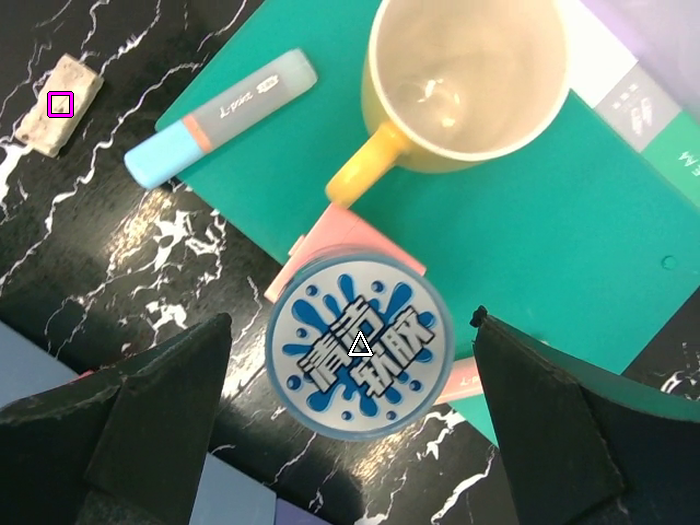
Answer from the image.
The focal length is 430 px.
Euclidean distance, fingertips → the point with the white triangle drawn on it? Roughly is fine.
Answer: I estimate 1 cm.
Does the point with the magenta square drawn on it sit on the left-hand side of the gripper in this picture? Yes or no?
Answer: yes
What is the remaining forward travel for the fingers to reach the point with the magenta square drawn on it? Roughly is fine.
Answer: Still 14 cm.
